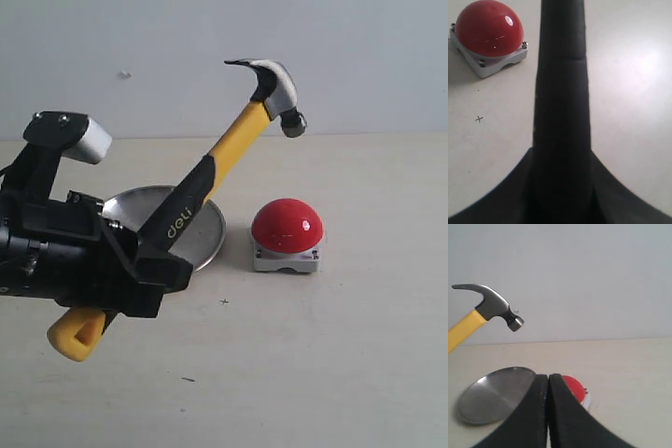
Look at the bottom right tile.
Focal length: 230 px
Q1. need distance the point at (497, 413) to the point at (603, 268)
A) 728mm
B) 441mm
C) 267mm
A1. B

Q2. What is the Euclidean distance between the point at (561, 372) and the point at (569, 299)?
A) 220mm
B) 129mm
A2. A

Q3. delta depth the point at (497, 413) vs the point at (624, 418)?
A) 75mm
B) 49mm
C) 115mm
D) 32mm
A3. A

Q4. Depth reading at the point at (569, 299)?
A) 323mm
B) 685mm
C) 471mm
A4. B

